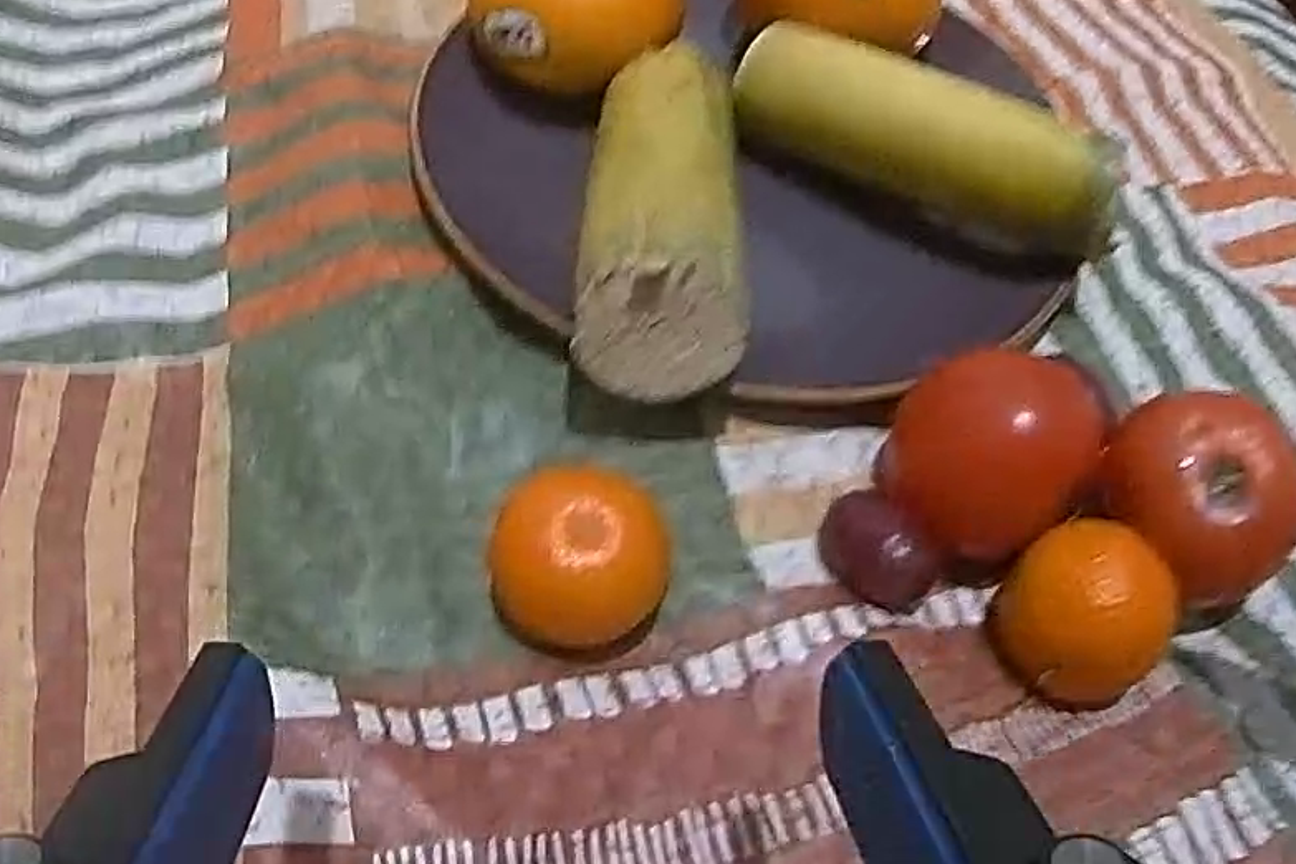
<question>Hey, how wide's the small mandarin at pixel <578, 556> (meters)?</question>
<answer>0.035 m.</answer>
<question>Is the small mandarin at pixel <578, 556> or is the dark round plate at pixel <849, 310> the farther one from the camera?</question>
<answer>The dark round plate.</answer>
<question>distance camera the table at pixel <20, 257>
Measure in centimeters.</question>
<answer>26.5 cm.</answer>
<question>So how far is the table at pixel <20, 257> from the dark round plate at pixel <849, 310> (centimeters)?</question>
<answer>23.0 cm.</answer>
